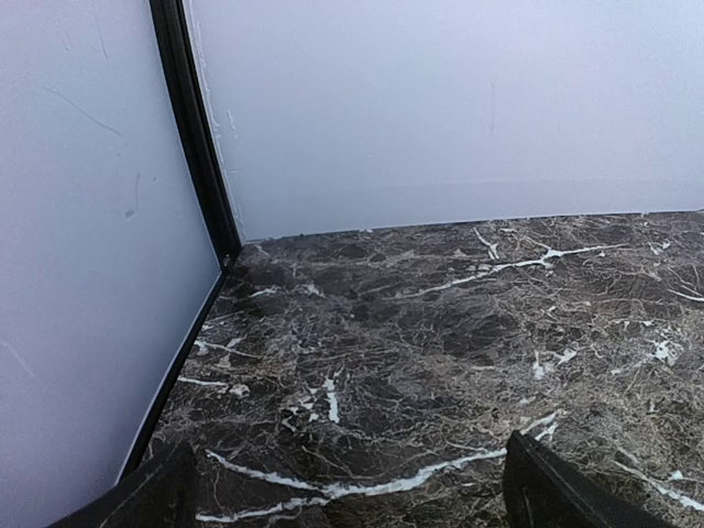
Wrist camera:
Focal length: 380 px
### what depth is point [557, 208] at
0.451m.

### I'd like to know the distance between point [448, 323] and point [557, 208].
Straight line: 0.285m.

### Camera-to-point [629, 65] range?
Roughly 0.340m from the viewpoint.

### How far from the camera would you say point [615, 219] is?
It's roughly 0.398m from the lens.

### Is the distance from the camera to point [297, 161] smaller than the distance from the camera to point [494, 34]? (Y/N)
N

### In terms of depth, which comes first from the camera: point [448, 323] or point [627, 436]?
It's point [627, 436].

